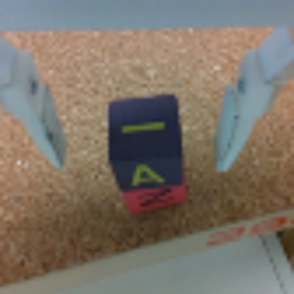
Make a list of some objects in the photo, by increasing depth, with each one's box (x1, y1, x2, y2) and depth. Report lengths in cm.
dark blue letter block: [108, 94, 182, 189], 17.6 cm
red letter block: [122, 182, 186, 214], 21.4 cm

